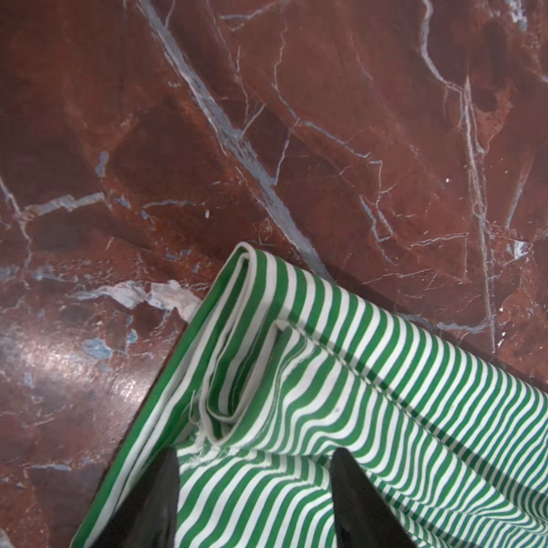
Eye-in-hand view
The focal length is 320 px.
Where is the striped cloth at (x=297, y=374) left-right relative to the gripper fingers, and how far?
0.016 meters to the right.
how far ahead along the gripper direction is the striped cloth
About 0.037 meters along the axis.
